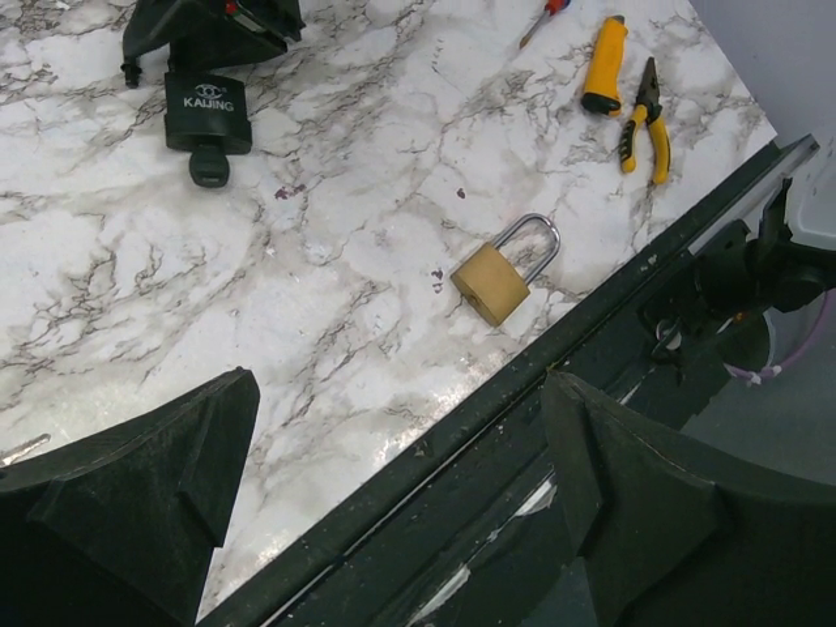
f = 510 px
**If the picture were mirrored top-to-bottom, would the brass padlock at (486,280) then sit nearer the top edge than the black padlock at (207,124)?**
Yes

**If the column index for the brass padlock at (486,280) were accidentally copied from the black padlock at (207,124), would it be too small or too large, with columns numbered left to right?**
Too small

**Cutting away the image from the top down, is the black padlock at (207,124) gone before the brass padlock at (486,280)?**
Yes

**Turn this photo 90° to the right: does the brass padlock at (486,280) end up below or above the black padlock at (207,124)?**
Below

